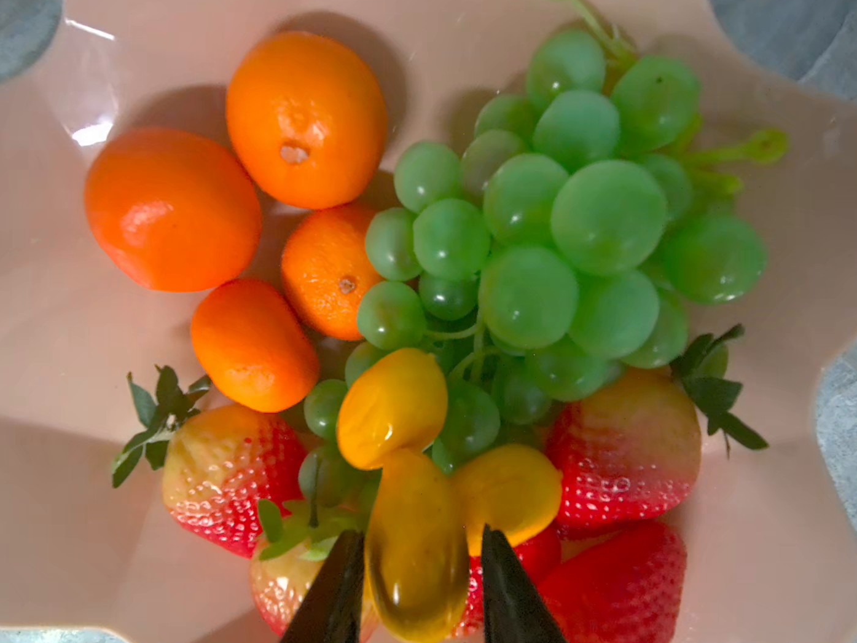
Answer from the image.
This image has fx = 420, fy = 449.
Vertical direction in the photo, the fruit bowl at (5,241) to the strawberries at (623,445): down.
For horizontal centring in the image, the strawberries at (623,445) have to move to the left.
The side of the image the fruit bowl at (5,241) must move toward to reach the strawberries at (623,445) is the right.
